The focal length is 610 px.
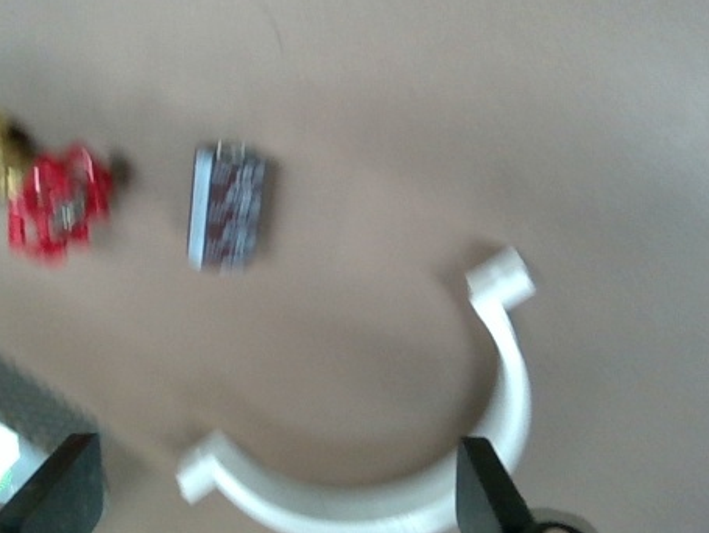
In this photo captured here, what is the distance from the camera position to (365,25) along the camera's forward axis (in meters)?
0.24

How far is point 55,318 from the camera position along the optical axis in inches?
11.68

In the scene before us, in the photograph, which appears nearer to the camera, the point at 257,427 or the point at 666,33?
the point at 666,33

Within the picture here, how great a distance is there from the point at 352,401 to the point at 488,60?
172mm

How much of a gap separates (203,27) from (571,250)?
184 millimetres

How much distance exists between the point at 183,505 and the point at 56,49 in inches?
9.75

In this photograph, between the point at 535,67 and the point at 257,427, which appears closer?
the point at 535,67

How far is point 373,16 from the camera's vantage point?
0.24m

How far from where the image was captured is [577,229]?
0.27m

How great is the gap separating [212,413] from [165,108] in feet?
0.52

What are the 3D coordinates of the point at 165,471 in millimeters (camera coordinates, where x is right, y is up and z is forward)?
(-104, -113, 330)

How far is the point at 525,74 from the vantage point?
24.3cm

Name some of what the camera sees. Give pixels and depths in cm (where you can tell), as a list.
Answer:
- ring [421, 505]
- small dark ribbed capacitor [231, 204]: 25.5 cm

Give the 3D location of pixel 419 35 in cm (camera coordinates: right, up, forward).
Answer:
(2.6, 9.2, 23.9)

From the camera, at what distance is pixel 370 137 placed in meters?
0.26

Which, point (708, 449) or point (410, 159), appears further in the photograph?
point (708, 449)

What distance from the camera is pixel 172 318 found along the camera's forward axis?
11.55 inches

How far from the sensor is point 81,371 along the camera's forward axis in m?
0.31
